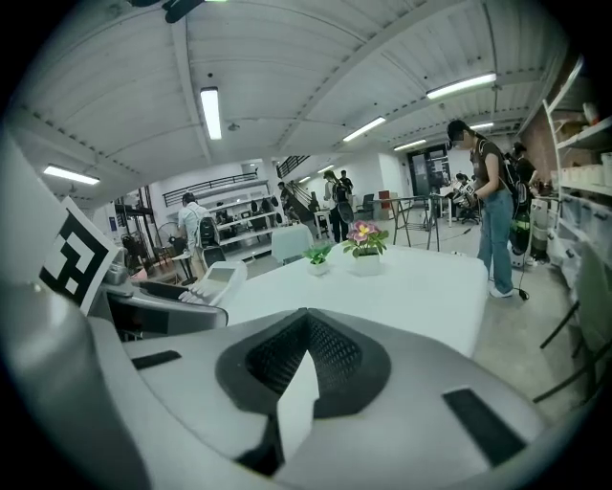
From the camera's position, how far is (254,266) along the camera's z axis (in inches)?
119.74

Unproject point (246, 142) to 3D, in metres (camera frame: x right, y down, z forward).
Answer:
(-1.596, -2.481, 3.088)

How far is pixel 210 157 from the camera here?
9.407 feet

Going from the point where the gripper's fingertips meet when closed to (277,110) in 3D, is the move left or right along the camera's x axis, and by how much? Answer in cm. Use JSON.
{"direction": "left", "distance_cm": 58.5}

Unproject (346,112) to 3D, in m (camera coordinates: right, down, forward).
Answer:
(0.828, -2.820, 2.530)

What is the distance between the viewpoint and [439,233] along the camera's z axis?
2.458m

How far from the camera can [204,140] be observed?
6.670 ft

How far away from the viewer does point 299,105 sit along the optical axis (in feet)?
7.017

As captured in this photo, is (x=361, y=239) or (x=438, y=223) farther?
(x=438, y=223)

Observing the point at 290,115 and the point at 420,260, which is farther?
the point at 290,115

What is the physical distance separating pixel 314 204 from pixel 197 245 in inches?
130.25

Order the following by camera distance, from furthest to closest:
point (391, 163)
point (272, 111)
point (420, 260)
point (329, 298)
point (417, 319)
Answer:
point (391, 163), point (272, 111), point (420, 260), point (329, 298), point (417, 319)

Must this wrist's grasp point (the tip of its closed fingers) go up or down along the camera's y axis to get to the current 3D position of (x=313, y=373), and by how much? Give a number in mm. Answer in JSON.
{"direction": "down", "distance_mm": 148}

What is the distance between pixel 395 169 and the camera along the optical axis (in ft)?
13.888

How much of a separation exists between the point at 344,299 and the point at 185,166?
4772 mm

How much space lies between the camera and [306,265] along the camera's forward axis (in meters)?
0.559

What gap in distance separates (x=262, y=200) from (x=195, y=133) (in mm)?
2080

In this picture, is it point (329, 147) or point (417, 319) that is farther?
point (329, 147)

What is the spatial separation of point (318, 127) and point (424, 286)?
4046 mm

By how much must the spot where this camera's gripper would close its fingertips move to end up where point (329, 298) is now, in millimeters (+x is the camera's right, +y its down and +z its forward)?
(57, 92, 236)

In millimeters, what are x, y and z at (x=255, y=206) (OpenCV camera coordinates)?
(-1276, -806, 3294)

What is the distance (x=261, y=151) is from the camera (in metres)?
3.644

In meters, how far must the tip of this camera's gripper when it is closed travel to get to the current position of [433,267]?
0.435

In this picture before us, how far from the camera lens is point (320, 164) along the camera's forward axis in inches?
180.19

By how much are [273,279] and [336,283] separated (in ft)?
0.748

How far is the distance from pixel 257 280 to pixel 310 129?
391.6 centimetres

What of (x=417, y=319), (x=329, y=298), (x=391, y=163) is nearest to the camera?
(x=417, y=319)
